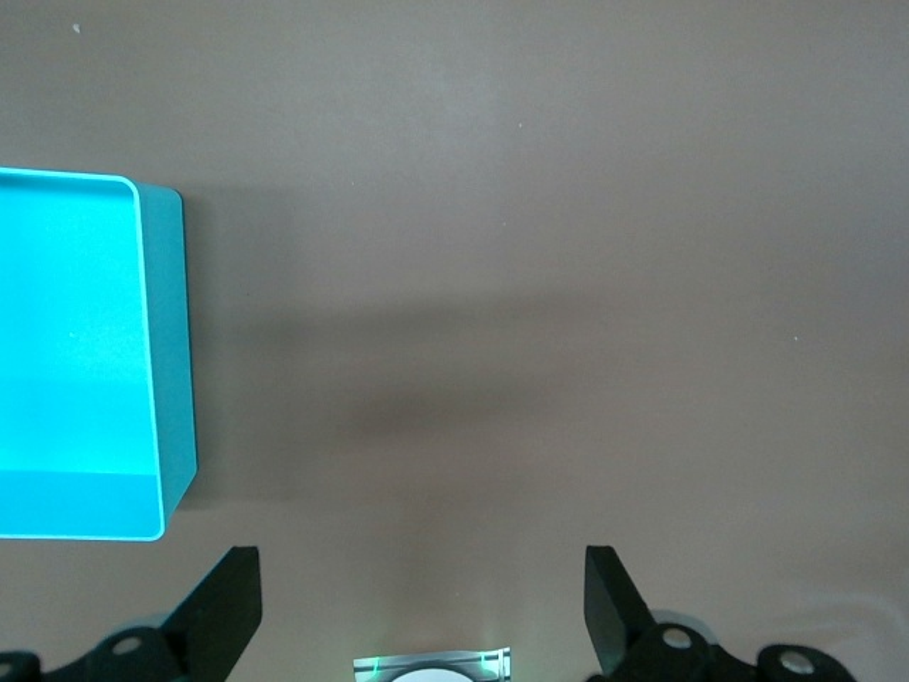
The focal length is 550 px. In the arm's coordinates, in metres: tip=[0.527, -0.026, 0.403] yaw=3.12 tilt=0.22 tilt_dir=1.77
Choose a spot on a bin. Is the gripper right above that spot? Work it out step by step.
Bin: pixel (165, 357)
Where the gripper would land: (427, 288)
Gap right in the image ≈ -0.230 m
Gap up in the image ≈ -0.039 m
Image right, in the arm's axes = (cos(yaw), sin(yaw)) = (cos(3.12), sin(3.12)) = (-1.000, 0.022)
Image up, in the arm's axes = (-sin(yaw), cos(yaw)) = (-0.022, -1.000)
Move = gap right · image right + gap up · image up = -0.230 · (-1.000, 0.022) + (-0.039) · (-0.022, -1.000) = (0.231, 0.034) m
Target = tip + move = (0.527, -0.026) + (0.231, 0.034) = (0.758, 0.008) m
Length of the move = √(0.231² + 0.034²) = 0.233 m
Lined up (within 0.02 m)? 0.233 ≥ 0.02, so no
